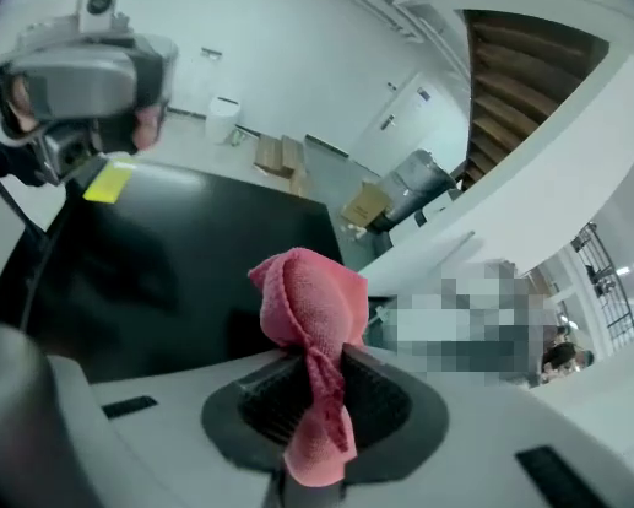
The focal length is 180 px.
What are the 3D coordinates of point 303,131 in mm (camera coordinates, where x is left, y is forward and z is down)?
(247, 2841, -2087)

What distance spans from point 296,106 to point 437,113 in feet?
8.358

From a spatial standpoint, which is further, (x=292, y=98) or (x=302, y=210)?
(x=292, y=98)

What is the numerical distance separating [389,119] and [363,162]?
3.184 ft

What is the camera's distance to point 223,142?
88.98 inches

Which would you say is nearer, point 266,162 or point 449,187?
point 449,187

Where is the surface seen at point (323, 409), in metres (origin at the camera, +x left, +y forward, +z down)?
(-0.003, 0.087, 0.088)

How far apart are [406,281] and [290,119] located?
2.963 m

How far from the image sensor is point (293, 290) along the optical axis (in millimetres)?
102

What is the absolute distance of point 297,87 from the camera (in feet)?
7.257

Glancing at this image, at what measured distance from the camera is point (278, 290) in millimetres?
100

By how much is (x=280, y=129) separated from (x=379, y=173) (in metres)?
2.218

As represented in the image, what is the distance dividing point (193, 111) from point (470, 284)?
3.957 meters

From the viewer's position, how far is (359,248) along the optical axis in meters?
1.961

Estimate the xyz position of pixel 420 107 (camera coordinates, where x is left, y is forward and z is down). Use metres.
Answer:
(-1.786, 2.484, -2.599)

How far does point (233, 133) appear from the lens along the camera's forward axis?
91.64 inches

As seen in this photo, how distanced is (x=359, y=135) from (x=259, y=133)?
1766mm

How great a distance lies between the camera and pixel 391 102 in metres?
2.456

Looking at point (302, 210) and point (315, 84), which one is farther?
point (315, 84)

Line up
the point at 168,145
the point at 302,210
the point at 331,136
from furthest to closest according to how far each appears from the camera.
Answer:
the point at 331,136
the point at 168,145
the point at 302,210

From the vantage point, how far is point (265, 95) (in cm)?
223.3

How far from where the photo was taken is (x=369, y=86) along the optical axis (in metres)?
2.245

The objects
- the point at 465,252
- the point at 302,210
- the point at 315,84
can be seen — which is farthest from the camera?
the point at 315,84
